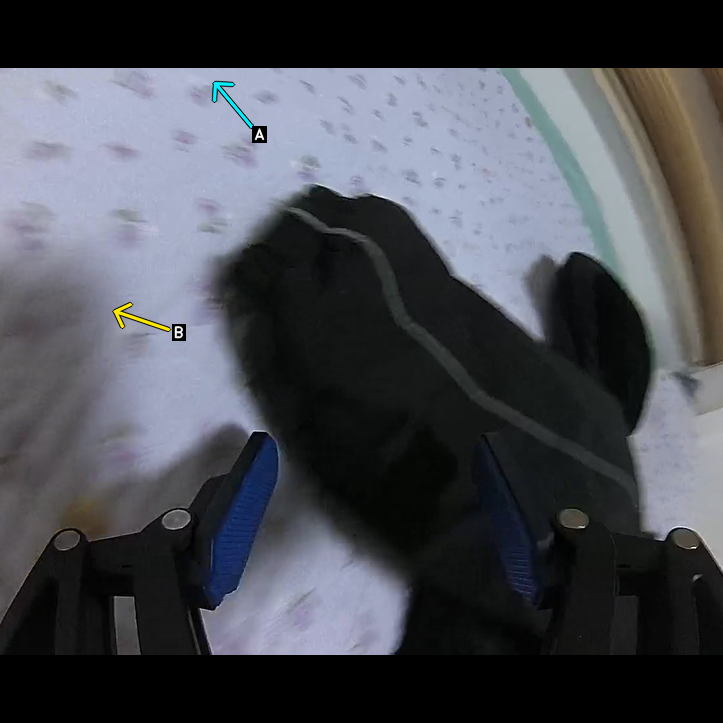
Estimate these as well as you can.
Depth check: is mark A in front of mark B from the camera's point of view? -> No.
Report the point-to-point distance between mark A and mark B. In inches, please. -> 4.9 inches.
